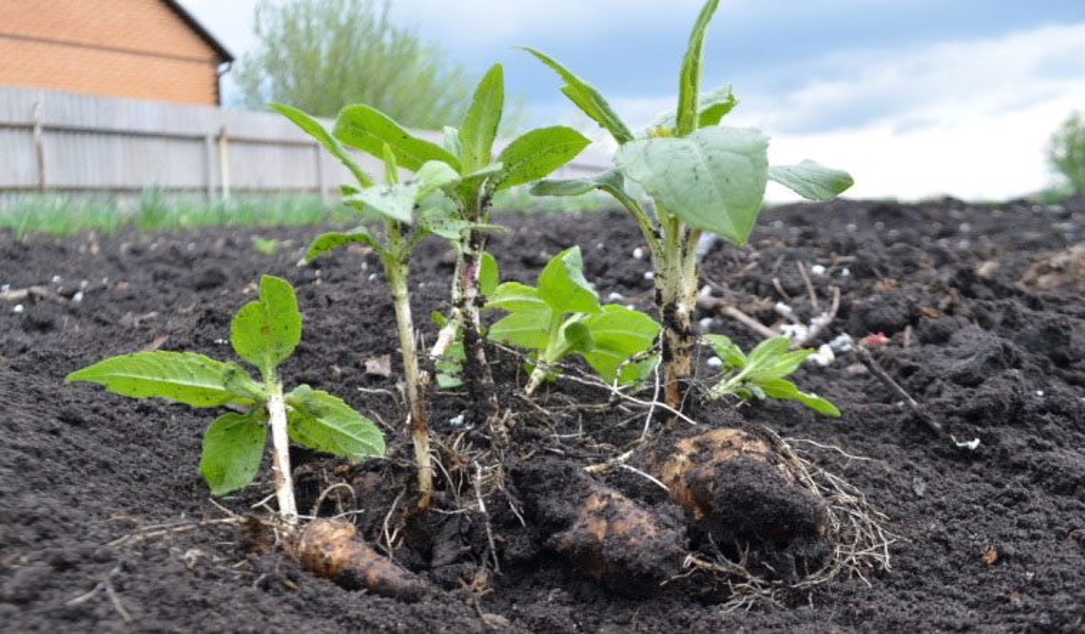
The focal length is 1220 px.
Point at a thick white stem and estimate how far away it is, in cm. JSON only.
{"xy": [281, 455], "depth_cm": 43.9}
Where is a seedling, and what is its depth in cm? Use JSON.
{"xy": [468, 191], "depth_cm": 44.6}
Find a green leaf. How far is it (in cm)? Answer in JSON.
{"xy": [162, 377], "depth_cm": 43.4}
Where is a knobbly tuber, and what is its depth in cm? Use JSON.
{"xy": [737, 487], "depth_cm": 45.1}
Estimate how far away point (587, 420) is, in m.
0.54
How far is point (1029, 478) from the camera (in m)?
0.55
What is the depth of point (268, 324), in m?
0.44
